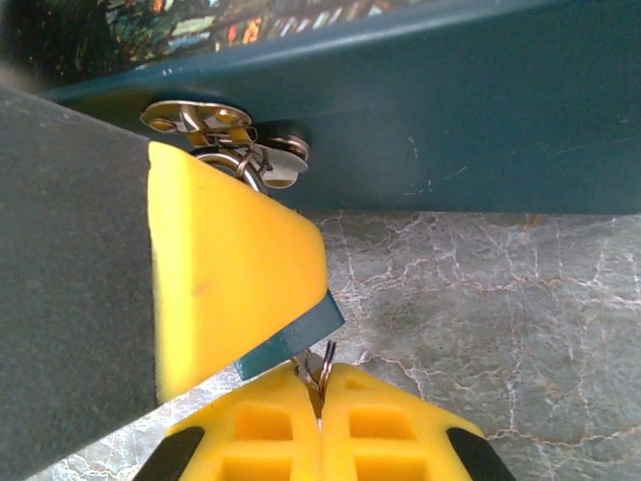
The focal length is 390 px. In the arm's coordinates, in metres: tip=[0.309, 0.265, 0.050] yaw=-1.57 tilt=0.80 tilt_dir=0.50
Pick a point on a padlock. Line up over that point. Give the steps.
Padlock: pixel (297, 337)
Spot straight below the gripper: (326, 384)
Offset right in the picture ≈ 0.003 m
Offset up in the picture ≈ 0.012 m
Picture right, in the arm's axes = (cos(yaw), sin(yaw)) = (cos(-1.57), sin(-1.57)) = (0.001, -1.000)
Picture up, in the arm's axes = (-sin(yaw), cos(yaw)) = (1.000, 0.001)
Move = offset right × picture right + offset up × picture up = 0.003 × (0.001, -1.000) + 0.012 × (1.000, 0.001) = (0.012, -0.003) m
New position = tip + move = (0.309, 0.265) + (0.012, -0.003) = (0.321, 0.262) m
Distance to move = √(0.012² + (-0.003)²) = 0.012 m
Already lined up (within 0.02 m)? 0.012 < 0.02, so yes
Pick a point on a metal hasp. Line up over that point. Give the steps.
Metal hasp: pixel (194, 118)
Spot straight below the gripper: (326, 384)
Offset right in the picture ≈ -0.011 m
Offset up in the picture ≈ 0.054 m
Picture right, in the arm's axes = (cos(yaw), sin(yaw)) = (cos(-1.57), sin(-1.57)) = (0.001, -1.000)
Picture up, in the arm's axes = (-sin(yaw), cos(yaw)) = (1.000, 0.001)
Move = offset right × picture right + offset up × picture up = -0.011 × (0.001, -1.000) + 0.054 × (1.000, 0.001) = (0.054, 0.011) m
New position = tip + move = (0.309, 0.265) + (0.054, 0.011) = (0.363, 0.276) m
Distance to move = √(0.054² + 0.011²) = 0.055 m
Already lined up (within 0.02 m)? 0.055 ≥ 0.02, so no
